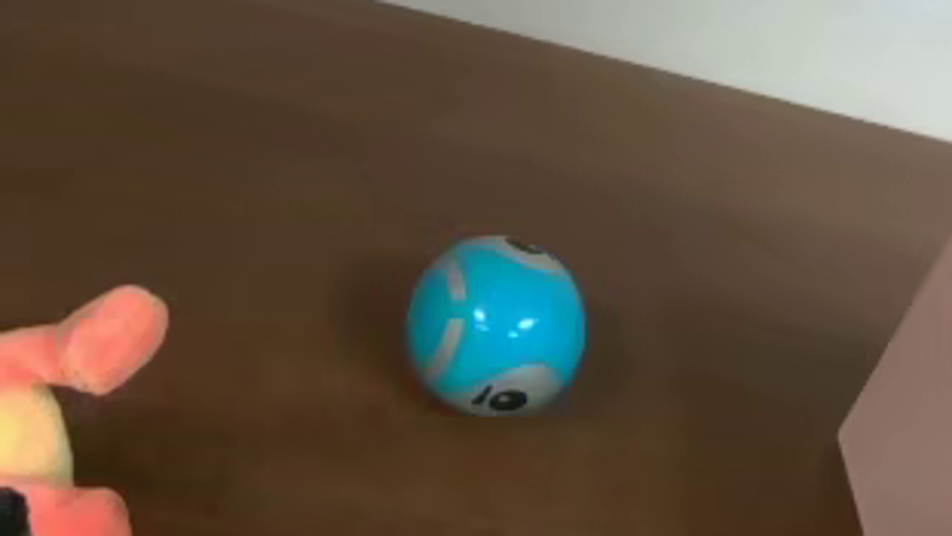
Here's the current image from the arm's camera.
1. Grasp planning: width of the blue ball?
(a) 57 mm
(b) 161 mm
(c) 272 mm
(d) 95 mm
a
